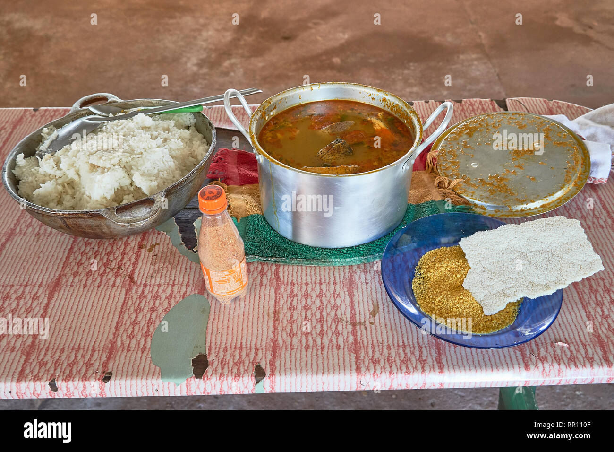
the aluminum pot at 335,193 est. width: 213 millimeters
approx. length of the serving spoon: 340 millimeters
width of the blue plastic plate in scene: 222 millimeters
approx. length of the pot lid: 227 millimeters
